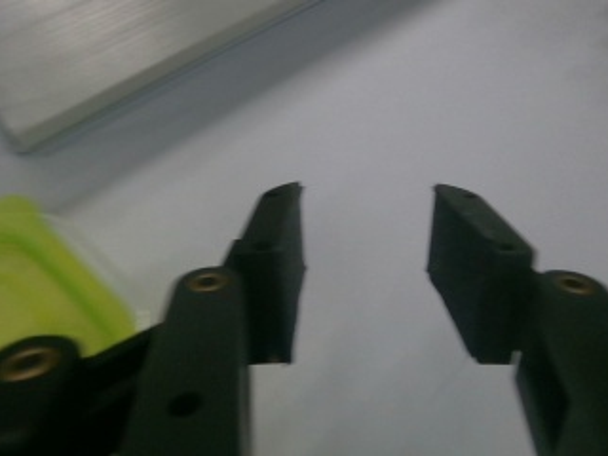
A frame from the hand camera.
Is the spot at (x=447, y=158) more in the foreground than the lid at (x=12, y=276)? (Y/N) N
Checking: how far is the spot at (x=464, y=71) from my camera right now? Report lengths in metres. ~0.238 m
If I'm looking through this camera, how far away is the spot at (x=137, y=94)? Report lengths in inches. ~8.7 in
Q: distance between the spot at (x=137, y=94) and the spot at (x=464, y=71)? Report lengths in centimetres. ~18.4 cm
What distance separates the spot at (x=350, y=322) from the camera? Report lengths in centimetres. ~17.1 cm
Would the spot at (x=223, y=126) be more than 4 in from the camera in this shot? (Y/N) Y
